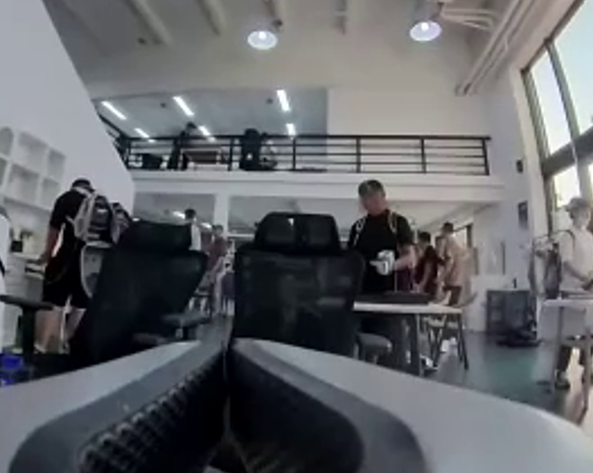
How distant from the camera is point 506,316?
5.281 metres

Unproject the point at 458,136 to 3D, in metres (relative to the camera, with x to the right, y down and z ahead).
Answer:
(3.201, -1.836, 6.290)

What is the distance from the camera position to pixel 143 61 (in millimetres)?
6566

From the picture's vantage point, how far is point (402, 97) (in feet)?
21.108

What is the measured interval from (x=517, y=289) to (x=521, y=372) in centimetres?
256.5

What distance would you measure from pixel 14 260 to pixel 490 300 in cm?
667.0

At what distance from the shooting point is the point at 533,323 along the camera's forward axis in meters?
4.704

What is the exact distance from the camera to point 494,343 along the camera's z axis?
5024 millimetres

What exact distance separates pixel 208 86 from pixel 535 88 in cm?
624.2

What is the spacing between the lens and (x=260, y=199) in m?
6.506

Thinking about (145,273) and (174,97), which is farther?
(174,97)

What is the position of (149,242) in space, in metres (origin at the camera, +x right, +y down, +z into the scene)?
(-0.689, 0.042, 1.523)

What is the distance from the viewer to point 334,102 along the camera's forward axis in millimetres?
6514

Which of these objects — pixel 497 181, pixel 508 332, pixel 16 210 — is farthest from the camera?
pixel 497 181

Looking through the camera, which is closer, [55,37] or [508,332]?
[55,37]

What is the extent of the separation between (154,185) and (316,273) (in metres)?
6.014

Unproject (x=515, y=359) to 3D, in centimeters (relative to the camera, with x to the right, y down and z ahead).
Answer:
(263.4, 151.8, 386.3)

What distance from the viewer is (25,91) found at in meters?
2.442

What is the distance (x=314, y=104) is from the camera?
709.6 centimetres

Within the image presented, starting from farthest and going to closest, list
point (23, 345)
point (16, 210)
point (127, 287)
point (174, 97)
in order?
point (174, 97) → point (16, 210) → point (127, 287) → point (23, 345)

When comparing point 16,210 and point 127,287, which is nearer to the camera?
point 127,287

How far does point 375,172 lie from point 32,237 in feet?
17.987

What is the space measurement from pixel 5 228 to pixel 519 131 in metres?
6.776
